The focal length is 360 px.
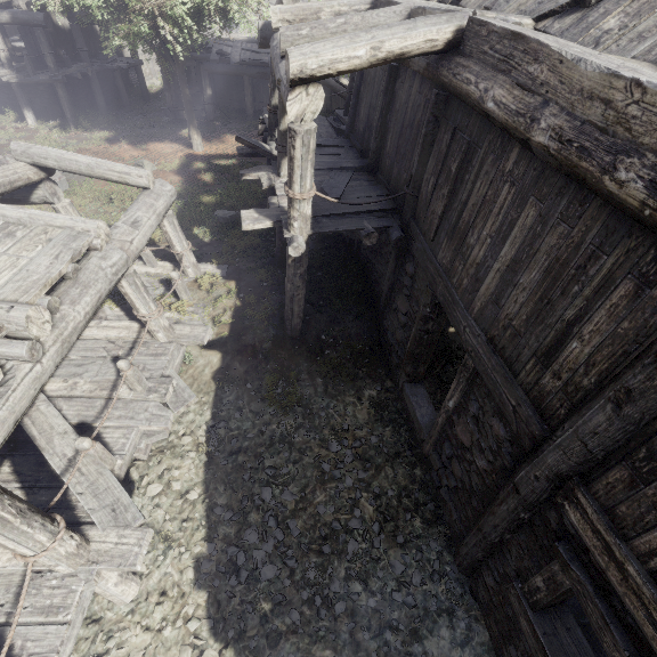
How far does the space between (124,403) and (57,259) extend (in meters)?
2.69

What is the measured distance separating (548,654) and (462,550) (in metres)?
1.59

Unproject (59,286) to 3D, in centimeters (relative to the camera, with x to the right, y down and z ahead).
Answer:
(-389, -60, 546)

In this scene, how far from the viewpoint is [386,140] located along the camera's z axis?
7.67m

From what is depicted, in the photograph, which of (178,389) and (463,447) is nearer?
(463,447)

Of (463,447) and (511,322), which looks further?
(463,447)

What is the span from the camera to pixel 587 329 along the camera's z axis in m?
3.23

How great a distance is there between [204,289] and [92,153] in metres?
13.3

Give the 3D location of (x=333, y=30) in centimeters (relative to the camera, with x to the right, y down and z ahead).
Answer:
(10, -520, 636)

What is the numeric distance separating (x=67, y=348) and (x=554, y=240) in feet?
20.0

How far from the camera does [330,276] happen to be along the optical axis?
947 centimetres

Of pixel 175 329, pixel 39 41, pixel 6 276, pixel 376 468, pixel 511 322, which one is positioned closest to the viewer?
pixel 511 322

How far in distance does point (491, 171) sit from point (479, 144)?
49cm

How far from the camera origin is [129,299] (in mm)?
7096

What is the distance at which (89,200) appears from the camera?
13450mm

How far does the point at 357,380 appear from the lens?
27.9ft

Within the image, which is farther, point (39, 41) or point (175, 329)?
point (39, 41)

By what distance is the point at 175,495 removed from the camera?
6.84m

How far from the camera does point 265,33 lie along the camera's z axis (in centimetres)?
971

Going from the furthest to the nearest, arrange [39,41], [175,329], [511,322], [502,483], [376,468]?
[39,41] → [175,329] → [376,468] → [502,483] → [511,322]

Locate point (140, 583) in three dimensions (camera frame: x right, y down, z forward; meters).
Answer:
(-3.03, 4.14, 6.05)

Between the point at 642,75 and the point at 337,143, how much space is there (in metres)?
8.06

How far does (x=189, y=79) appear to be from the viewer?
2489 centimetres
